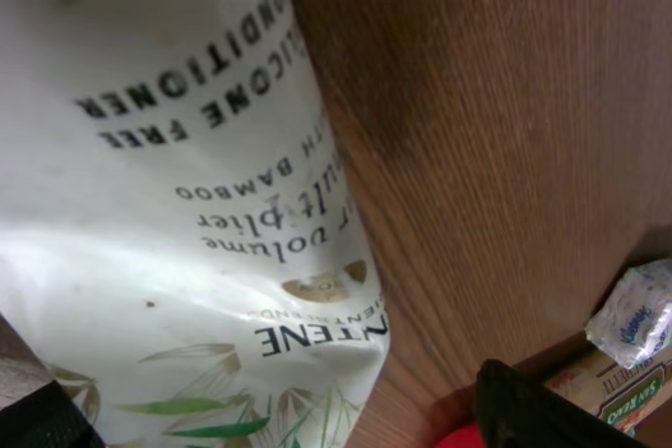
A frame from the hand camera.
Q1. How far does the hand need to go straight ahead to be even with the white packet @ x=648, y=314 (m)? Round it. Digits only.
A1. 0.11

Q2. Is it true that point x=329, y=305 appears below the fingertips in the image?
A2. no

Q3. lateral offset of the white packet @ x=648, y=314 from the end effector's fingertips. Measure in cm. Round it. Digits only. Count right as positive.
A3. 19

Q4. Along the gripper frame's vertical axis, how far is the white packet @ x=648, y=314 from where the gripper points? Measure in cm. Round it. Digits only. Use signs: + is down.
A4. 6

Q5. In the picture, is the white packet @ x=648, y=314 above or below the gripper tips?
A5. above

